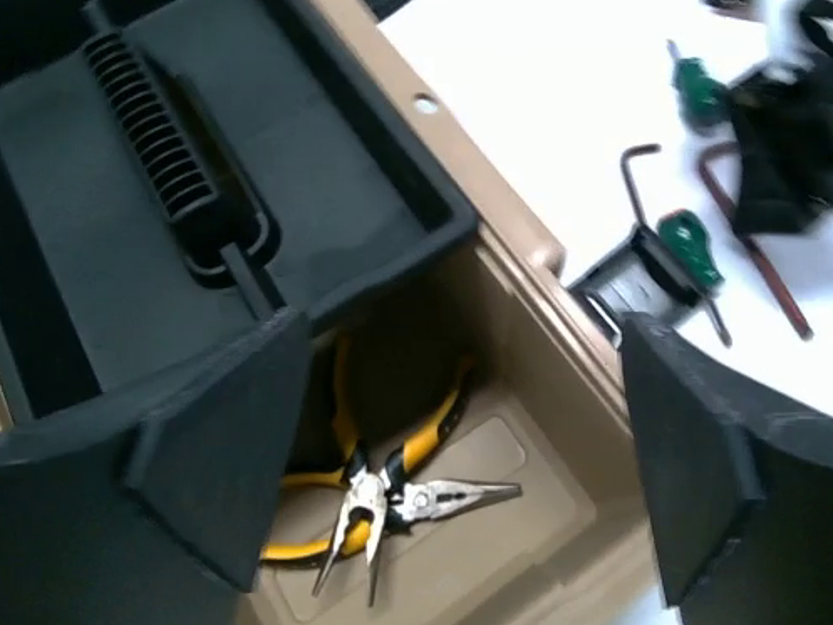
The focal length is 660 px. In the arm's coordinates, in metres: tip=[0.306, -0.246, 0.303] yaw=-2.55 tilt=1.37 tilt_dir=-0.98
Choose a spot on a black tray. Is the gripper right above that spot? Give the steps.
Black tray: pixel (113, 180)
Going straight down, the gripper lands at: (468, 495)
Offset right in the image ≈ -0.196 m
Offset up in the image ≈ 0.145 m
Image right, in the arm's axes = (cos(yaw), sin(yaw)) = (cos(-2.55), sin(-2.55)) = (-0.830, -0.558)
Image up, in the arm's axes = (-sin(yaw), cos(yaw)) = (0.558, -0.830)
Move = offset right * image right + offset up * image up = -0.196 * (-0.830, -0.558) + 0.145 * (0.558, -0.830) = (0.244, -0.011) m
New position = tip + move = (0.306, -0.246) + (0.244, -0.011) = (0.550, -0.257) m
Distance to move = sqrt(0.244^2 + (-0.011)^2) = 0.244 m
Lined up (within 0.02 m)? 0.244 >= 0.02, so no
